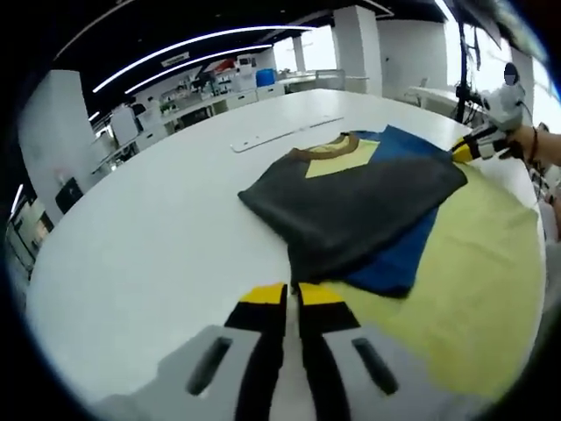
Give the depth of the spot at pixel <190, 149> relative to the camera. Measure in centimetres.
about 44.7 centimetres
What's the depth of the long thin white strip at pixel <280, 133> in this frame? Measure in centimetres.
about 39.3 centimetres
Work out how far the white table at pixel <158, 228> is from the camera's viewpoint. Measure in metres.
about 0.215 metres
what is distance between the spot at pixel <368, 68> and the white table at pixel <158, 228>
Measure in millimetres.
about 4669 millimetres
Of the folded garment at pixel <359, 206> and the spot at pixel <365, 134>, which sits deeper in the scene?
the spot at pixel <365, 134>
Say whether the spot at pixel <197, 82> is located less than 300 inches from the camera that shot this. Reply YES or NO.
YES
